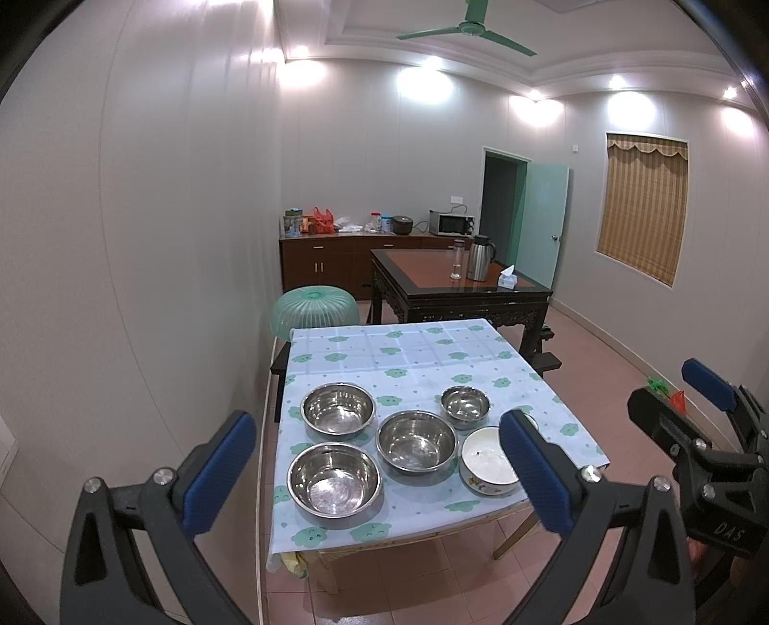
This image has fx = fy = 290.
How far is the blue-green patterned cloth located at (404, 363) from me, looking through this camera?

roughly 36.5 inches

Is the small steel bowl located at (337, 411) small enough across to fit a 3 inches opening?

no

